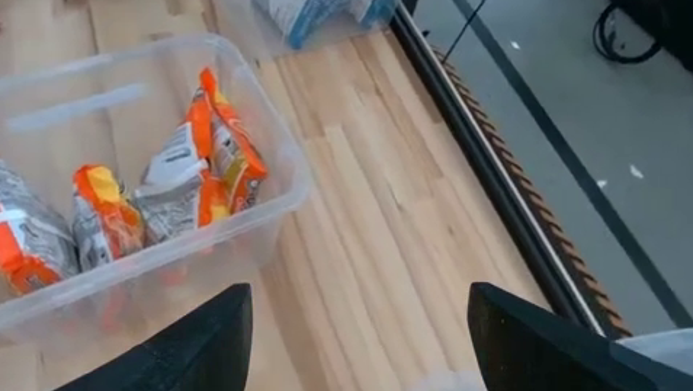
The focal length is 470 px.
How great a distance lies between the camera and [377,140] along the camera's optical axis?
576 mm

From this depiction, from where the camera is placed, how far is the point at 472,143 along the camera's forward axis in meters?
0.587

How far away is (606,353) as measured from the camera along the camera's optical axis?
2.83 inches

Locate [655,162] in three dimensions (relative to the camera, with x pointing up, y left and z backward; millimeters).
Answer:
(126, -1186, -1880)

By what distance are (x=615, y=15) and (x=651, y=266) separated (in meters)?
1.310

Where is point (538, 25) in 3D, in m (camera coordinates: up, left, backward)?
(0.769, -0.866, -2.227)

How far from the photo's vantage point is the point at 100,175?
0.361 m

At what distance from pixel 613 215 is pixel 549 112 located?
477 mm

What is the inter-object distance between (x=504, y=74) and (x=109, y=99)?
1868 millimetres

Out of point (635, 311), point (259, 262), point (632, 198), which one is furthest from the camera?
point (632, 198)

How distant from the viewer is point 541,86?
2001 mm

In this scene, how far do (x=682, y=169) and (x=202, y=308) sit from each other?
7.321 feet

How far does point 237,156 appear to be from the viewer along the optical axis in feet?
1.256

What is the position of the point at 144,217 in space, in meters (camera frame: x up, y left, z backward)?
(-0.019, 0.176, -0.400)

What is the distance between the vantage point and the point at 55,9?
1.950 ft

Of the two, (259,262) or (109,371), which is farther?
(259,262)

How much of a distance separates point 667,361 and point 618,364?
1.154 ft

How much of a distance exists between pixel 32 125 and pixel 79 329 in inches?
6.63

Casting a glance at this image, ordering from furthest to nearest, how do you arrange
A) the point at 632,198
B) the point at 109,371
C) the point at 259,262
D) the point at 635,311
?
1. the point at 632,198
2. the point at 635,311
3. the point at 259,262
4. the point at 109,371

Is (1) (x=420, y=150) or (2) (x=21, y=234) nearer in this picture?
(2) (x=21, y=234)

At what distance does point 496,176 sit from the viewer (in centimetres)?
56.5

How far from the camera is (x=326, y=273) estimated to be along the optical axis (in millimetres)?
468
